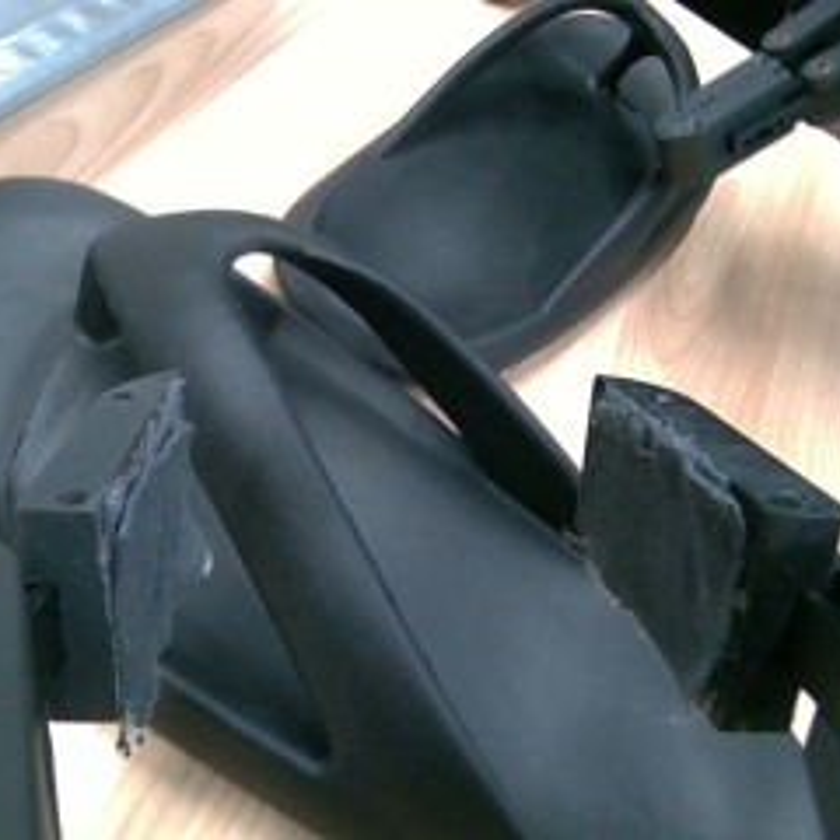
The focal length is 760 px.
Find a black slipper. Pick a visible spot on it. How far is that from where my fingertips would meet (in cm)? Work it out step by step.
Where the fingertips would meet: at (379, 433), depth ≈ 11.2 cm
Black slipper: at (509, 204), depth ≈ 27.9 cm
Ahead = object depth - fingertip depth = 27.9 - 11.2 = 16.7 cm
Right of the fingertips ≈ 6.3 cm
Down from the fingertips ≈ -8.1 cm
Distance = sqrt(ahead^2 + right^2 + down^2) = sqrt(16.7^2 + 6.3^2 + (-8.1)^2) = 19.6 cm
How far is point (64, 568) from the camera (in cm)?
7.2
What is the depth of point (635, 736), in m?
0.183
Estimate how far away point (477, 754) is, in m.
0.150
